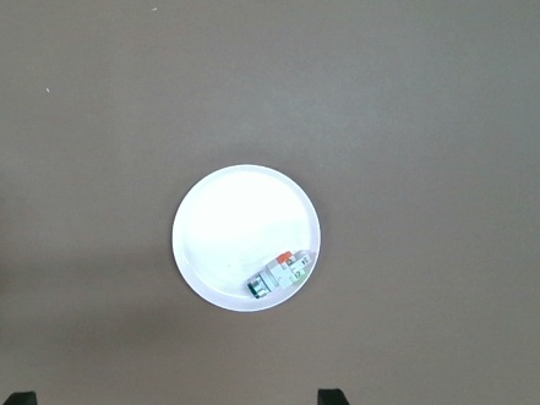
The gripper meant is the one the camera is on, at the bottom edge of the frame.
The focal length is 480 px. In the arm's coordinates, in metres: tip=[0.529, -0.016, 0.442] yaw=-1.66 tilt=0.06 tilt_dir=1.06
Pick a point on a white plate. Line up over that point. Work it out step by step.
White plate: pixel (246, 213)
Spot straight below the gripper: (215, 241)
Offset right in the image ≈ 0.040 m
Offset up in the image ≈ 0.035 m
Image right, in the arm's axes = (cos(yaw), sin(yaw)) = (cos(-1.66), sin(-1.66)) = (-0.089, -0.996)
Image up, in the arm's axes = (-sin(yaw), cos(yaw)) = (0.996, -0.089)
Move = offset right × image right + offset up × image up = 0.040 × (-0.089, -0.996) + 0.035 × (0.996, -0.089) = (0.031, -0.043) m
Target = tip + move = (0.529, -0.016) + (0.031, -0.043) = (0.560, -0.059) m
Length of the move = √(0.031² + (-0.043)²) = 0.053 m
Lined up before the move (within 0.02 m)? 0.053 ≥ 0.02, so no
